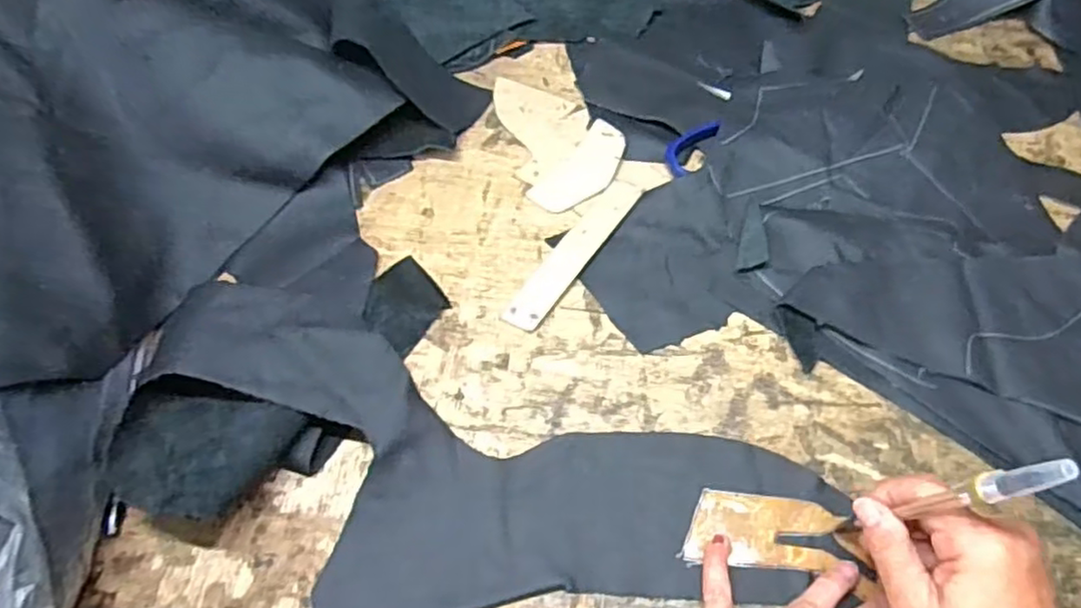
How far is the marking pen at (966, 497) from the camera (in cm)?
30.7
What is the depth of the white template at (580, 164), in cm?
48.9
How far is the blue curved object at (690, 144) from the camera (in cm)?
49.7
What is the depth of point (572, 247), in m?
0.457
